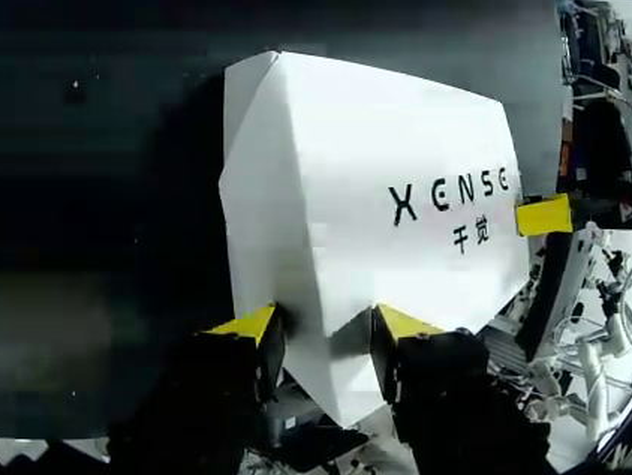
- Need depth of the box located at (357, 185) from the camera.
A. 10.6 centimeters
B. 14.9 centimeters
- A
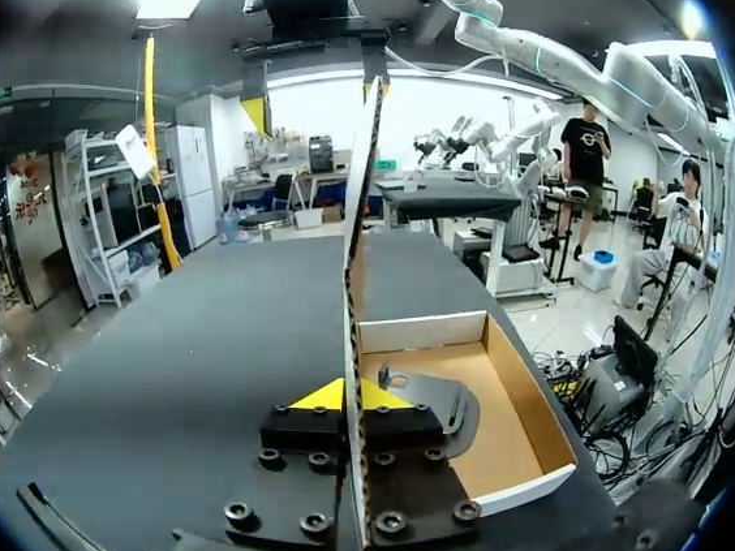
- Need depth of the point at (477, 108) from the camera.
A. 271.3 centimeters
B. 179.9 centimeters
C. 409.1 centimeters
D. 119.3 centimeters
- C
